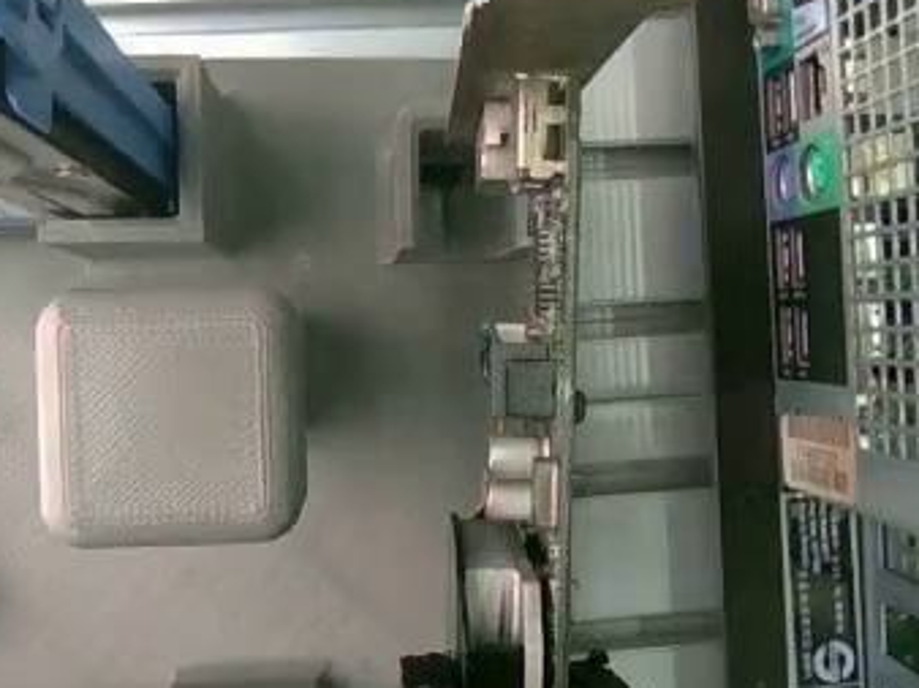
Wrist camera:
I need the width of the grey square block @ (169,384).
Around 2.9 cm, I'd say.
